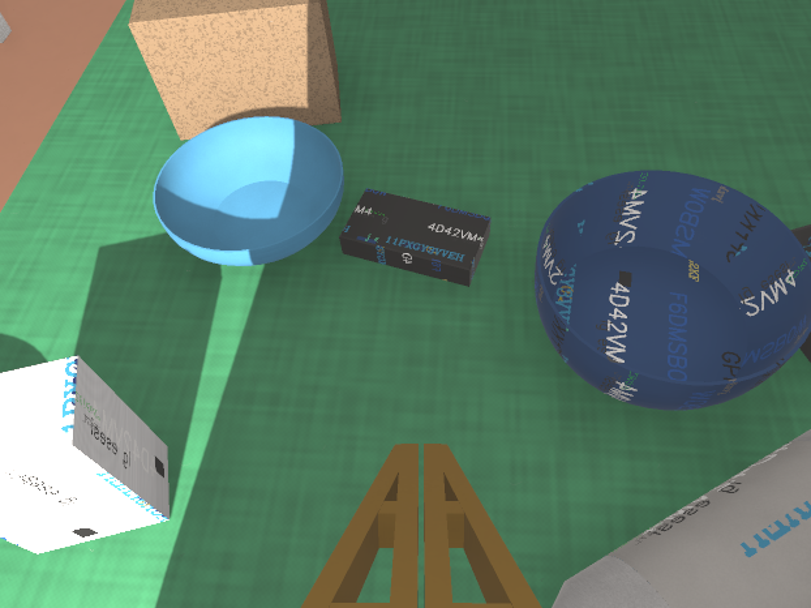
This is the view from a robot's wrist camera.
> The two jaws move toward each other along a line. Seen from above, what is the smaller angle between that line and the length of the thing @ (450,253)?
Approx. 20 deg.
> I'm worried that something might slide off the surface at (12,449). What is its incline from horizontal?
Approx. 1 deg.
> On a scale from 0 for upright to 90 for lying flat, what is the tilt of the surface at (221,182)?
Approx. 59 deg.
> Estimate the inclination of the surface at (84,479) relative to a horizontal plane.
Approx. 90 deg.
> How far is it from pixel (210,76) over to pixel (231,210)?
Approx. 0.091 m.
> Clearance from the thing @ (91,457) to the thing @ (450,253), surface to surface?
Approx. 0.148 m.
